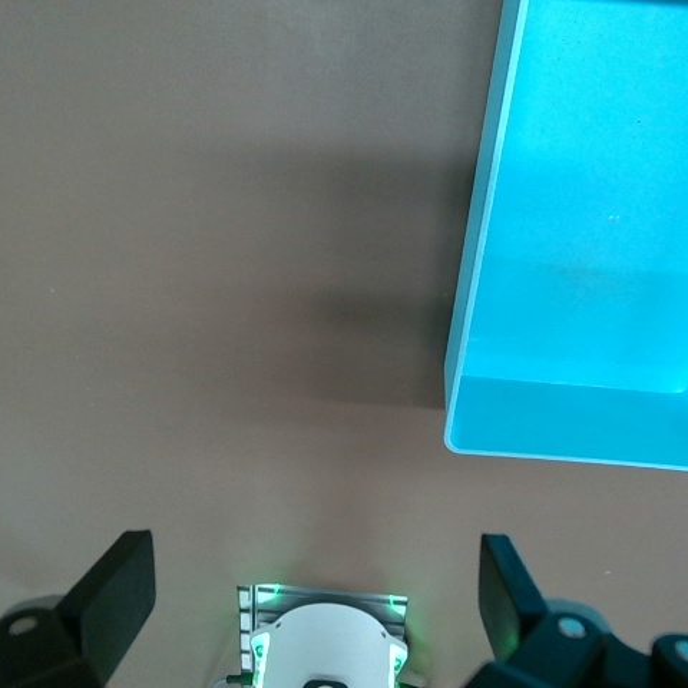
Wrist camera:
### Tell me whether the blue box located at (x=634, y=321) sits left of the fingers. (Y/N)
N

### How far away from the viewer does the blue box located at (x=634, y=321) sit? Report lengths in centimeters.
46.7 cm

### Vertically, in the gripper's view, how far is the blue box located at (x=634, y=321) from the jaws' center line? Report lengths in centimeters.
4.5 cm up

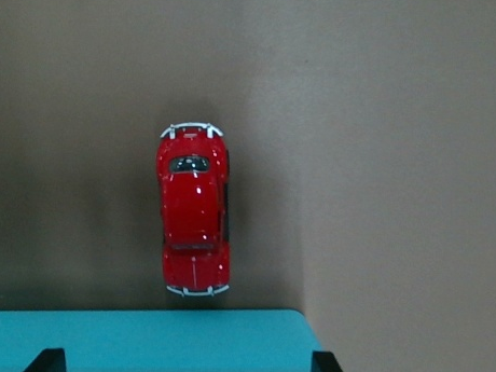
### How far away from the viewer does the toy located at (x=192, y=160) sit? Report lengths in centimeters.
24.8 cm

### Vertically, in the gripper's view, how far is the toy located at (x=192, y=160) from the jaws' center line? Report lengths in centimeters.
7.9 cm up

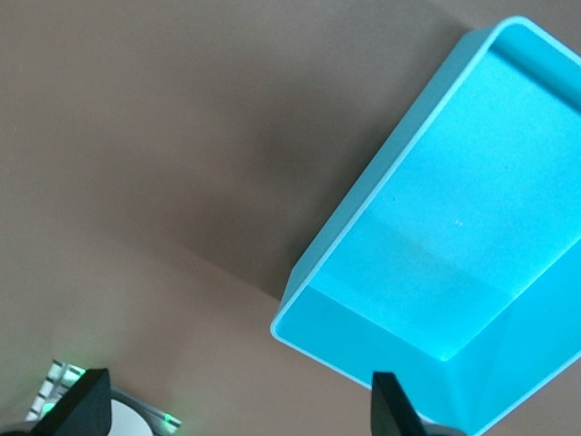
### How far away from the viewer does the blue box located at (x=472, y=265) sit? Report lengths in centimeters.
47.1 cm

